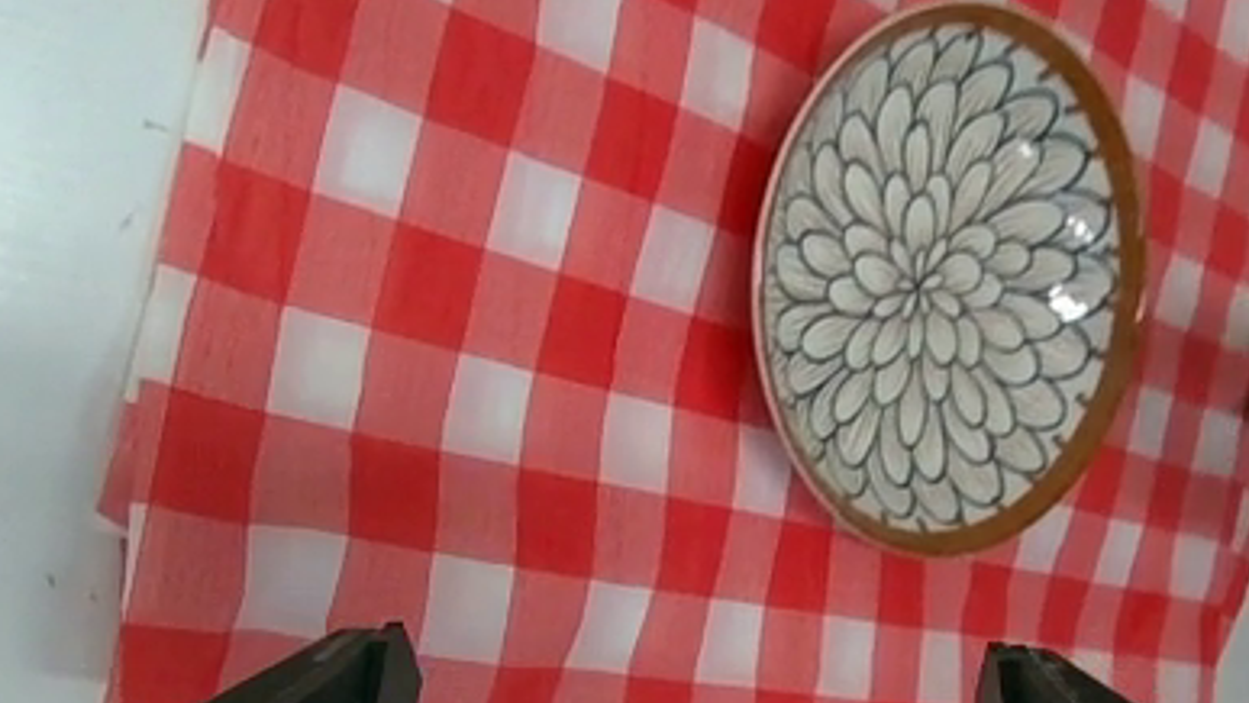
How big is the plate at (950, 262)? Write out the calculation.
Physical size ≈ 20.2 cm
Edge pixels: (950, 1), (950, 553)
Apparent size = 553 - 1 = 552 px
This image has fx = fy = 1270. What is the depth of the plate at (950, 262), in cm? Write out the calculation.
Depth = focal length · physical size / apparent size = 1270 · 20.2 / 552 = 46.5 cm
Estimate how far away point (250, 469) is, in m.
0.35
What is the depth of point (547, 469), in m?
0.41
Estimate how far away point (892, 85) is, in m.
0.46
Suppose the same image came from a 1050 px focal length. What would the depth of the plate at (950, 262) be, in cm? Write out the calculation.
Depth = focal length · physical size / apparent size = 1050 · 20.2 / 552 = 38.4 cm
